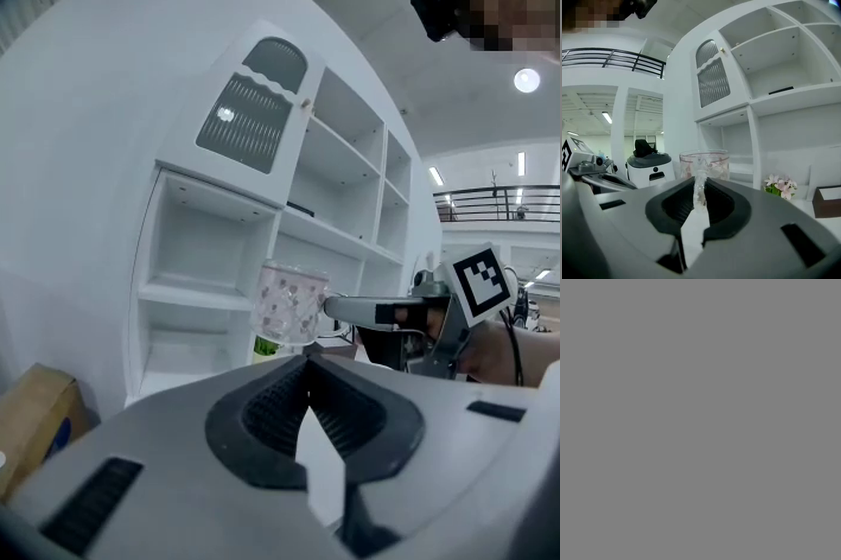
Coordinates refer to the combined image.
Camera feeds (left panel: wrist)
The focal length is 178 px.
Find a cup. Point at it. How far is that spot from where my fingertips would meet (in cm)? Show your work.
Where the fingertips would meet: at (314, 344), depth ~ 11.0 cm
Cup: at (290, 305), depth ~ 18.6 cm
Forward = object depth - fingertip depth = 18.6 - 11.0 = 7.6 cm
Right of the fingertips ~ -2.0 cm
Down from the fingertips ~ -0.8 cm
Straight-line distance = sqrt(forward**2 + right**2 + down**2) = sqrt(7.6**2 + (-2.0)**2 + (-0.8)**2) = 7.9 cm
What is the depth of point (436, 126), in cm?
333.3
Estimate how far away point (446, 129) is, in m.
3.221
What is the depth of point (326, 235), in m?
0.616
